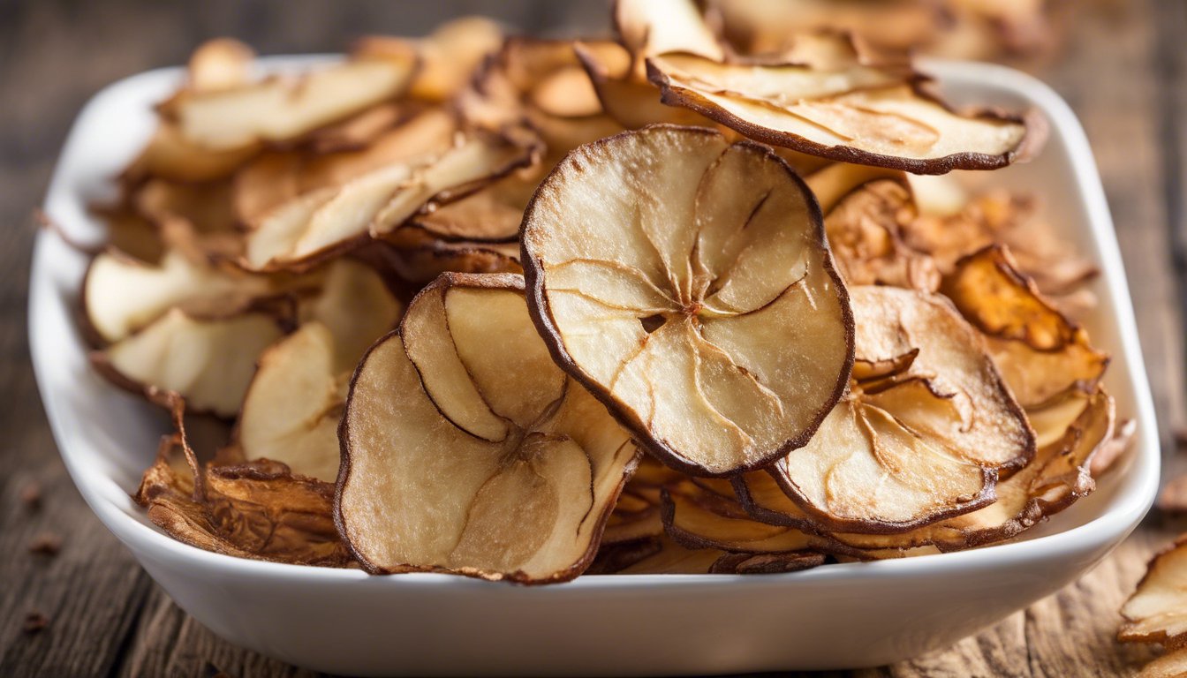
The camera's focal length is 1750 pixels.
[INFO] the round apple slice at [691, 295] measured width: 5.7 cm.
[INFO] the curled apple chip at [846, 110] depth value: 29.9 cm.
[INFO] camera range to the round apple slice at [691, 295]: 27.0 cm.
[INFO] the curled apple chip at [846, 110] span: 6.8 cm.
